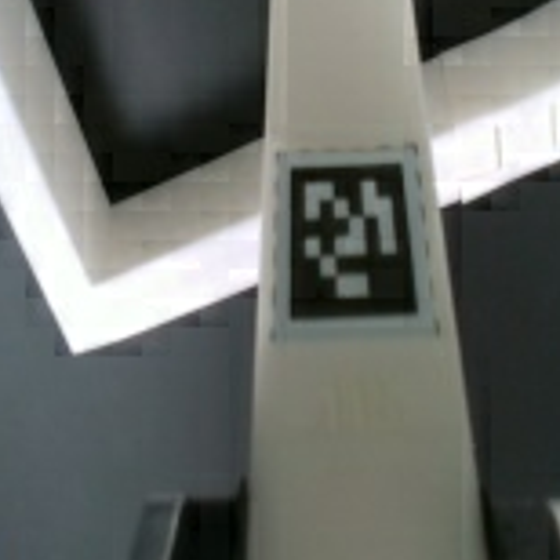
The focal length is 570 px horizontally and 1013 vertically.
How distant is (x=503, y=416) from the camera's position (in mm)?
322

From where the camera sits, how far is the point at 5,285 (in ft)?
0.963

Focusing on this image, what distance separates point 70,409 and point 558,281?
0.262m

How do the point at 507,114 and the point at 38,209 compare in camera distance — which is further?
the point at 38,209

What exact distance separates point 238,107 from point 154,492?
6.66 inches

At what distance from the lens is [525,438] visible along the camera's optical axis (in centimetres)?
33.0

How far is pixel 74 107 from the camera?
25.1 centimetres

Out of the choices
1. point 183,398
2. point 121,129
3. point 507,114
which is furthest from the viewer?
point 183,398

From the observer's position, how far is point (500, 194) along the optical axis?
0.857 ft

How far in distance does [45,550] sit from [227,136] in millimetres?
225

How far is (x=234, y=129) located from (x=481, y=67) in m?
0.105

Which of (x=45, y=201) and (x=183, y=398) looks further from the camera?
(x=183, y=398)

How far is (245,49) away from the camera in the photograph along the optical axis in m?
0.237

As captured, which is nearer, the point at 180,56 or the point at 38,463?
the point at 180,56

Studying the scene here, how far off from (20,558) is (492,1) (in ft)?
1.123

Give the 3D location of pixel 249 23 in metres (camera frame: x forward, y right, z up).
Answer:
(0.232, -0.013, 0.059)

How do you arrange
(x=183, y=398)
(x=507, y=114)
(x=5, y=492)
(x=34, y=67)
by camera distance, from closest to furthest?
(x=507, y=114) < (x=34, y=67) < (x=183, y=398) < (x=5, y=492)

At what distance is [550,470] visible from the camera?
1.118 ft

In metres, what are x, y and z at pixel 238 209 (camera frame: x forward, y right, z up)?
(0.240, -0.017, 0.017)

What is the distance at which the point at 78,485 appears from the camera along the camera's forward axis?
0.357m

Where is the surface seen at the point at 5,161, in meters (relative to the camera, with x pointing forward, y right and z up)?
(0.226, -0.104, 0.025)

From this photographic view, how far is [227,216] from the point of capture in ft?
0.789

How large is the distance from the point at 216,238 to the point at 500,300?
14.8 centimetres
